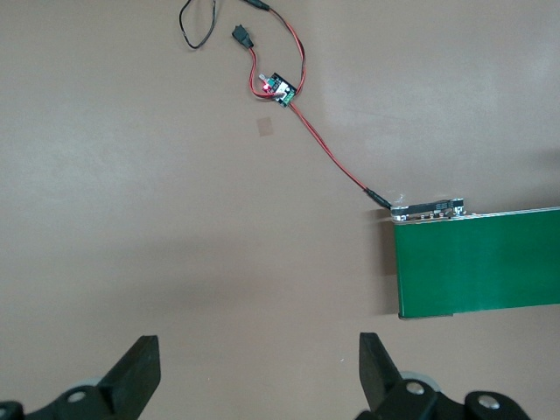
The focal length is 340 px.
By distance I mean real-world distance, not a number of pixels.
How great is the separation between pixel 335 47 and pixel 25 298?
708 mm

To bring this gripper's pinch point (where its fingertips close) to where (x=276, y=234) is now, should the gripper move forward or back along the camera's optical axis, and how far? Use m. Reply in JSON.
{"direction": "forward", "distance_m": 0.426}

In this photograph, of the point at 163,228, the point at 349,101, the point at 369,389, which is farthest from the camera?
the point at 163,228

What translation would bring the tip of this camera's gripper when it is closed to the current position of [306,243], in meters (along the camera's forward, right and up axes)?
(0.426, 0.052, 0.010)

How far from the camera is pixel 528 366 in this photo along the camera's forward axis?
601 mm

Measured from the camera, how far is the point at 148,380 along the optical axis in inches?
5.41

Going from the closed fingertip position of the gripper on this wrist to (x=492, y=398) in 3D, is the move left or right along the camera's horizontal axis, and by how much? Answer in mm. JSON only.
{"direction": "right", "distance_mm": 70}

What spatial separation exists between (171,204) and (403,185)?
0.40m

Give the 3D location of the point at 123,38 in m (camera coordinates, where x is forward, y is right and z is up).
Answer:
(0.559, -0.264, 0.292)

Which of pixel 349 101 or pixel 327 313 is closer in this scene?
pixel 349 101

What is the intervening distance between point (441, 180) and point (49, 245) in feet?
2.29

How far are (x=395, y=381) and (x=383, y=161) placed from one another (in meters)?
0.50

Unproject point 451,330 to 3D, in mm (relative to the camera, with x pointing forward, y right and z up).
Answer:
(599, 300, -208)

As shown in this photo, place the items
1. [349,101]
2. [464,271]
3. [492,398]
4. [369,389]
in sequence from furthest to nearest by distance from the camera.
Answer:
[349,101]
[464,271]
[369,389]
[492,398]

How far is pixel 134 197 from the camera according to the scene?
0.59 m

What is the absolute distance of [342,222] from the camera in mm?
584

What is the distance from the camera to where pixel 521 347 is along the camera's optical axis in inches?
23.54

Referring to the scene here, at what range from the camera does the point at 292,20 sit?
0.55 m

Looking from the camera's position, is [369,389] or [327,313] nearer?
[369,389]

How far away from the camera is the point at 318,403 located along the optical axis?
0.62m

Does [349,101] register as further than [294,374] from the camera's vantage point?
No

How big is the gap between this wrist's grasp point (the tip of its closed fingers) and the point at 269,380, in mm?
520

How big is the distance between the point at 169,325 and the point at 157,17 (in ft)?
1.74

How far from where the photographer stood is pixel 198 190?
0.59 metres

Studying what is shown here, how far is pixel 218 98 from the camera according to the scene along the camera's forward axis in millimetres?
567

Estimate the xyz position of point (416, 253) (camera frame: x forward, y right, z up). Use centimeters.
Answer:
(51.6, 20.5, -6.0)

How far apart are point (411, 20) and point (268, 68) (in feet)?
0.80
